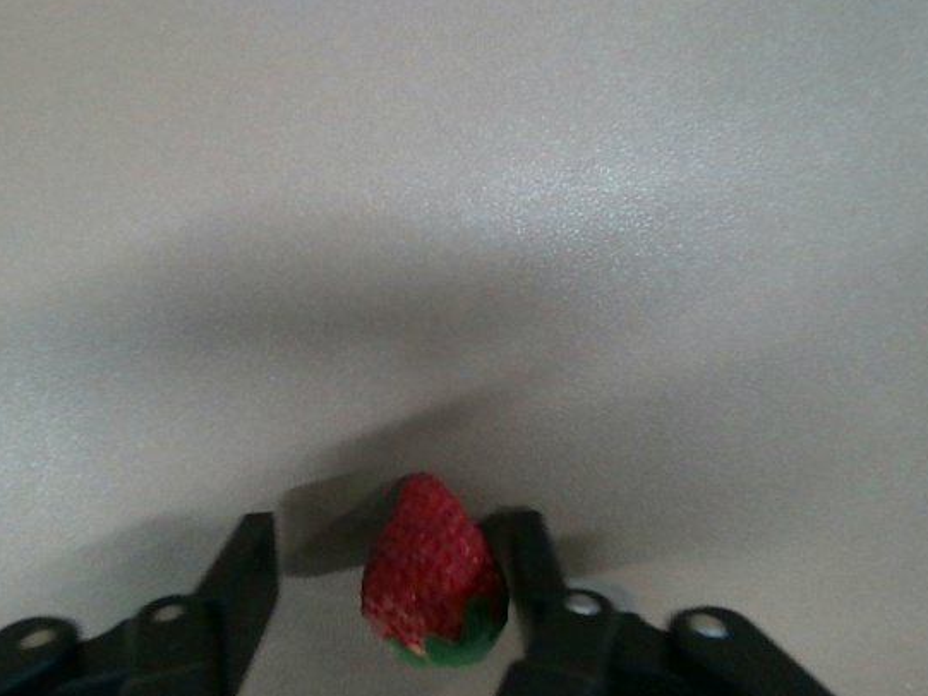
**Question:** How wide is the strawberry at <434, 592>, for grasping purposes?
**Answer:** About 0.031 m, judging by the image.

